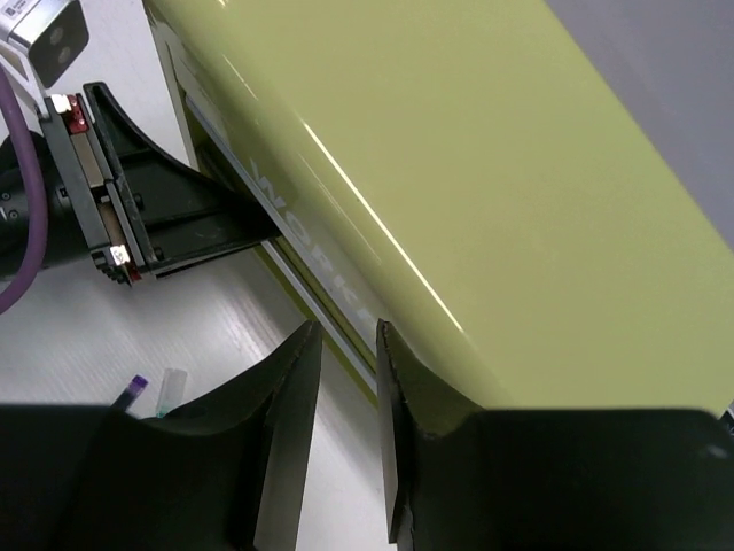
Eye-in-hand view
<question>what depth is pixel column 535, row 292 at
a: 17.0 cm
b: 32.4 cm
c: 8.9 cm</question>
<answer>a</answer>
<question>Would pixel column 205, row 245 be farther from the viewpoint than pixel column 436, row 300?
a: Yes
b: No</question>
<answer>a</answer>
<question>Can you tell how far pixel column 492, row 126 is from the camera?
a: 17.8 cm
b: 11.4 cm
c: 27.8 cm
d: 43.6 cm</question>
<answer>a</answer>
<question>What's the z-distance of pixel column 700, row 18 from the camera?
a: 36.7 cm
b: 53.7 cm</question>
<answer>a</answer>
